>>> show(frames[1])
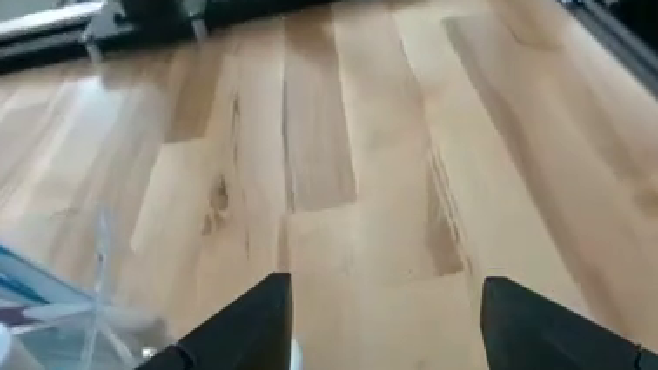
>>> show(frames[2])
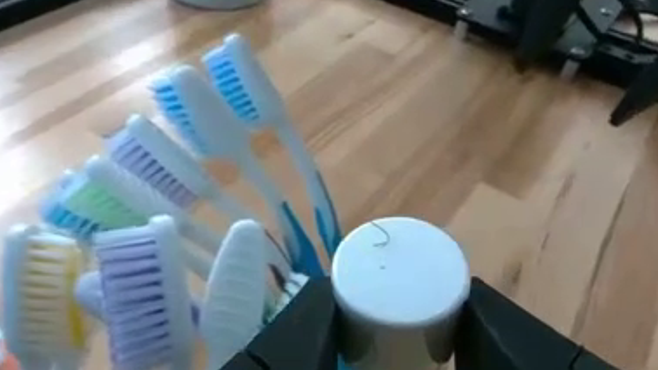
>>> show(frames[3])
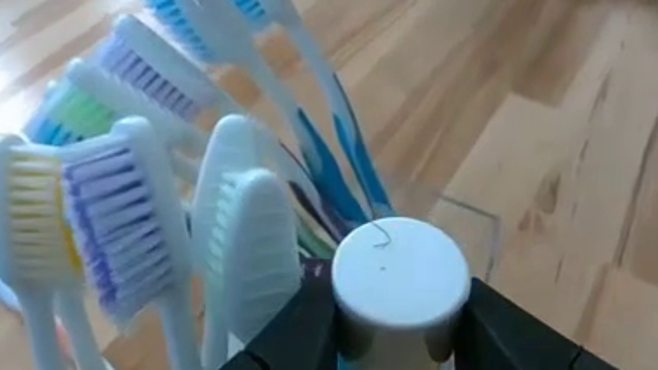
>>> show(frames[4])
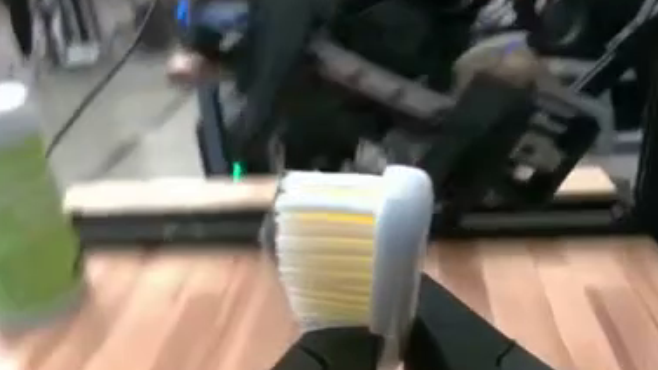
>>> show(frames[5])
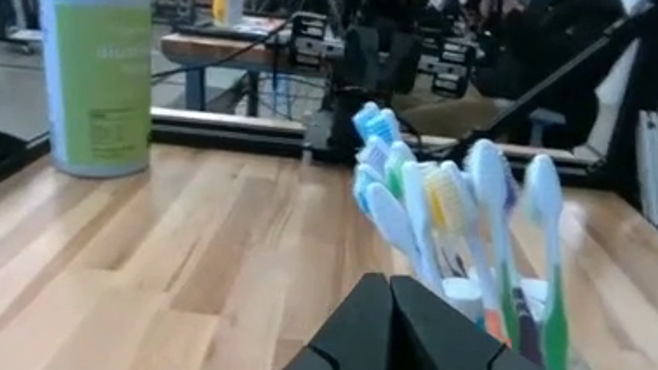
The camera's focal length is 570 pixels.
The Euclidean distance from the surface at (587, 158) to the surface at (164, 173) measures 0.500m.
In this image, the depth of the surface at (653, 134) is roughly 0.665m.
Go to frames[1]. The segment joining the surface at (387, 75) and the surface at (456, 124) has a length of 0.087m.
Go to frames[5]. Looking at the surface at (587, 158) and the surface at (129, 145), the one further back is the surface at (587, 158).
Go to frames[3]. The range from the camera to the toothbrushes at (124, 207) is 0.111m.
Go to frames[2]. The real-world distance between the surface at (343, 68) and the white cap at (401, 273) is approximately 0.400m.
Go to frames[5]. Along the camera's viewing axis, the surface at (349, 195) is 0.531m out.
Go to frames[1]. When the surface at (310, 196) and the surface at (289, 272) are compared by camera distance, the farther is the surface at (310, 196).
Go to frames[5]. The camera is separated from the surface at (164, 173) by 0.540m.
